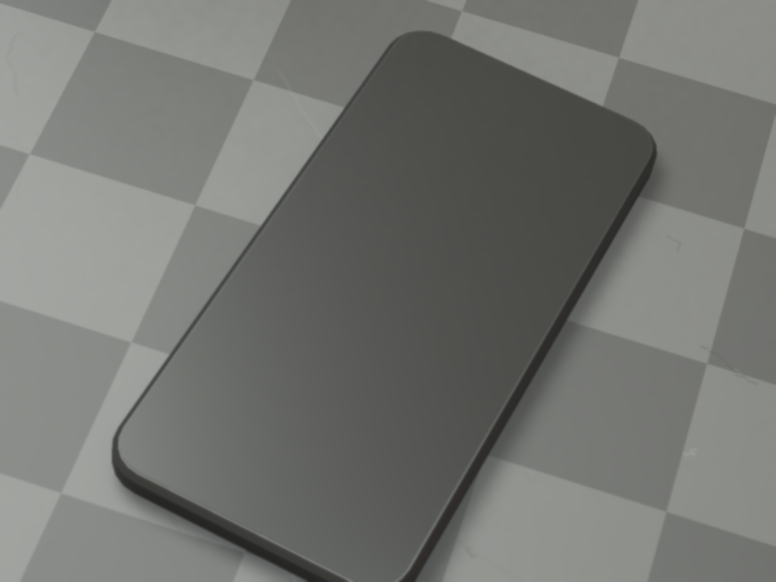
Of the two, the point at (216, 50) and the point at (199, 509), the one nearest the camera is the point at (199, 509).
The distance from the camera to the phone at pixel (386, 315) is 546 millimetres.
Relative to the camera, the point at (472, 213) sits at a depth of 566 millimetres.
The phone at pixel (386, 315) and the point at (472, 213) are 39 millimetres apart.
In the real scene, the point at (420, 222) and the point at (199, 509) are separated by 99 millimetres, point to point.
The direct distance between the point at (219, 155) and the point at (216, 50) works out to 36 millimetres.
